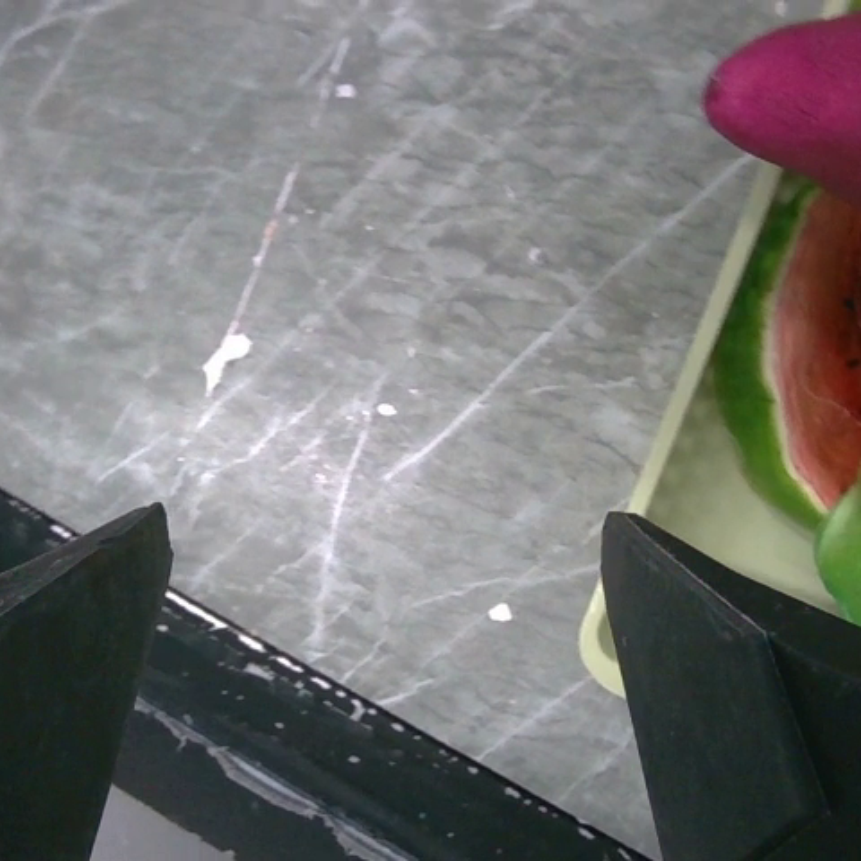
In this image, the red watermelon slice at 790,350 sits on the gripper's right.
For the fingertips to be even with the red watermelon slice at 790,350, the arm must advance 11.7 cm.
